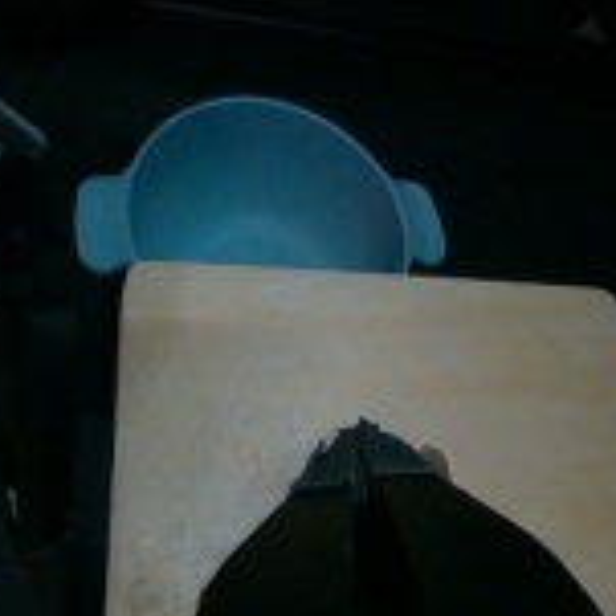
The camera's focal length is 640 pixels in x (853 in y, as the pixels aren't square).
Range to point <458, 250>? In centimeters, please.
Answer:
Roughly 41.5 cm from the viewpoint.
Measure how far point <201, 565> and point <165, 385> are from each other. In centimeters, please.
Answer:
Just about 3.5 cm.
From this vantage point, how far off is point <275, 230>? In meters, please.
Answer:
Roughly 0.349 m from the viewpoint.
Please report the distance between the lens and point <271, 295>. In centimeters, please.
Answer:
Point <271, 295> sits about 17.0 cm away.
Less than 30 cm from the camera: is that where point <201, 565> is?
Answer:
yep
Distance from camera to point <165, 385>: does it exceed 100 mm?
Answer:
yep
